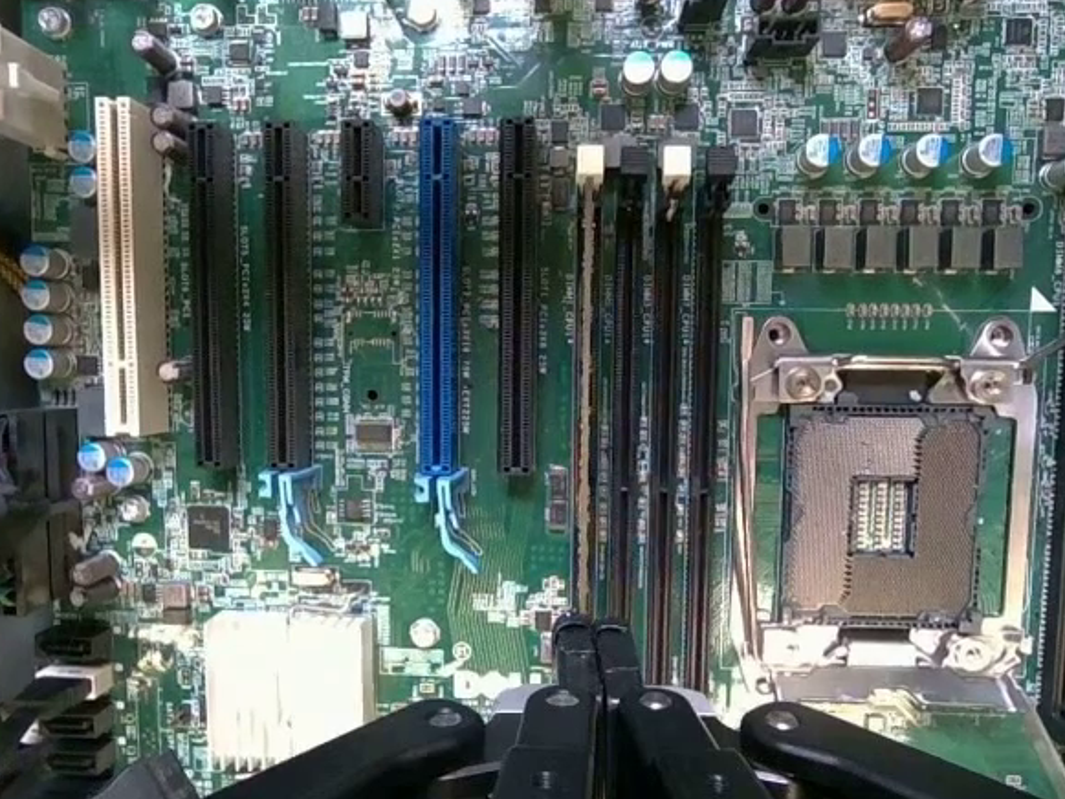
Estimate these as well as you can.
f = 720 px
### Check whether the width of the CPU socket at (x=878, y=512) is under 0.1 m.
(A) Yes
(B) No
(A)

